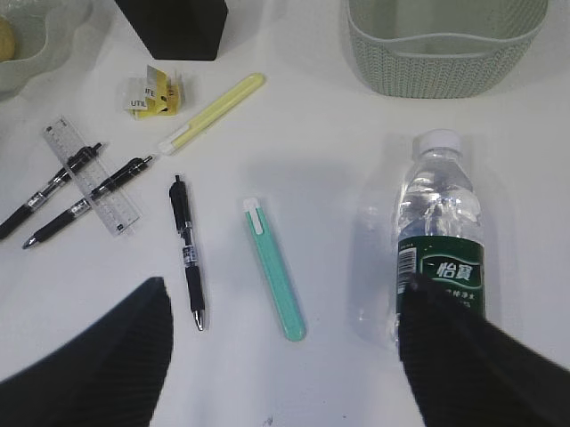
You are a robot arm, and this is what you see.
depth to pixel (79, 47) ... 51.5 cm
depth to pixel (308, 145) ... 41.4 cm
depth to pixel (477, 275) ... 29.7 cm
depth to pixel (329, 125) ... 41.9 cm
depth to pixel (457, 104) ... 40.3 cm
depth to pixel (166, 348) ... 11.4 cm
